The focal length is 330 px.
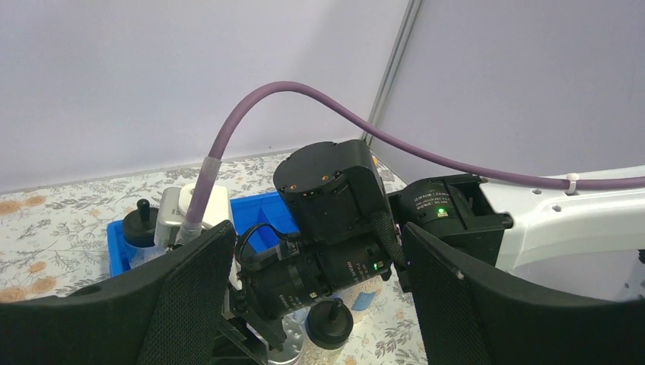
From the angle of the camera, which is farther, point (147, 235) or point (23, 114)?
point (23, 114)

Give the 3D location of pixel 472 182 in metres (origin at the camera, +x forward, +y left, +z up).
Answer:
(0.265, -0.121, 0.003)

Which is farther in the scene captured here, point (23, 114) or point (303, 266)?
point (23, 114)

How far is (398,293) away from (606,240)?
0.428 m

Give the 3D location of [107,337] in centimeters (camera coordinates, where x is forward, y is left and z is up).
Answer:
(6.0, 4.0, -2.8)

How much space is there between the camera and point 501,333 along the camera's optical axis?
2.65 inches

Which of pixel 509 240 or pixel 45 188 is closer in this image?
pixel 509 240

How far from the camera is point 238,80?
74.6cm

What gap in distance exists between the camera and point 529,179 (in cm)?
25.5

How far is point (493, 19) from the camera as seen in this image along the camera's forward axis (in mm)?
739

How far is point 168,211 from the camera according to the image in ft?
0.680

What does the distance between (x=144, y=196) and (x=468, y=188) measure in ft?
2.090

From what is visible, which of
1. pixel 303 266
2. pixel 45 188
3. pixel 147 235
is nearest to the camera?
pixel 303 266

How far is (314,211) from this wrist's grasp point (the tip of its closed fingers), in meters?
0.070

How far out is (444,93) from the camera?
876mm

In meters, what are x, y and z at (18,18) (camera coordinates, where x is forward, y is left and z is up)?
(0.488, 0.459, 0.251)

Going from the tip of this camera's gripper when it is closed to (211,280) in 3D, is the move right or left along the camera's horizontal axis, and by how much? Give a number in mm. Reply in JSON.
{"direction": "left", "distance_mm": 38}

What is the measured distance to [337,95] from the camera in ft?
3.112

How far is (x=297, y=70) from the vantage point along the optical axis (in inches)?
32.20

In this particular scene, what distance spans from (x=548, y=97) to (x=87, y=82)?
0.906 m

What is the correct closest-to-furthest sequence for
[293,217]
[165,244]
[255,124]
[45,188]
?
[165,244] < [293,217] < [45,188] < [255,124]

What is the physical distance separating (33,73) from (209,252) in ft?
2.114

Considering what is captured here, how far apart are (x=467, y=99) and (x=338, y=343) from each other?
681 mm

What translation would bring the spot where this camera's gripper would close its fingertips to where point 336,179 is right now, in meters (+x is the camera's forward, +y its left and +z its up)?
(0.059, -0.010, 0.023)

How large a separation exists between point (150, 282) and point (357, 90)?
963 mm

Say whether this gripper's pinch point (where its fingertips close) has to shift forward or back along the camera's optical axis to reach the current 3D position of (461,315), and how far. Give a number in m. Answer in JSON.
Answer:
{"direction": "back", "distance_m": 0.063}

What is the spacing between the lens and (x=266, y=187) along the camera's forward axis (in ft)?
2.586
